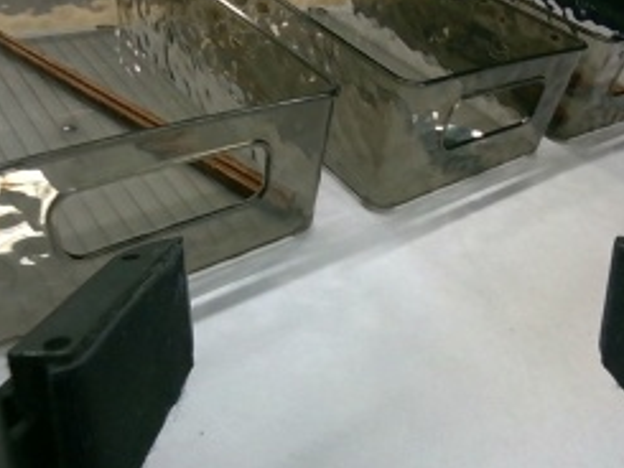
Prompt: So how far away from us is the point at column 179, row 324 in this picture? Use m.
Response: It's about 0.098 m away.

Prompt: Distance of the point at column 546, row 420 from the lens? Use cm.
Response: It's 20.8 cm away.

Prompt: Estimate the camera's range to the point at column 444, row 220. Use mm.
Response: About 295 mm.

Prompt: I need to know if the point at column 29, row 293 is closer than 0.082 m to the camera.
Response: no

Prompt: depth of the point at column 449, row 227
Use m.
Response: The camera is 0.291 m from the point at column 449, row 227.

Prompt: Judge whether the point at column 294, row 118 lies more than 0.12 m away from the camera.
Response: yes

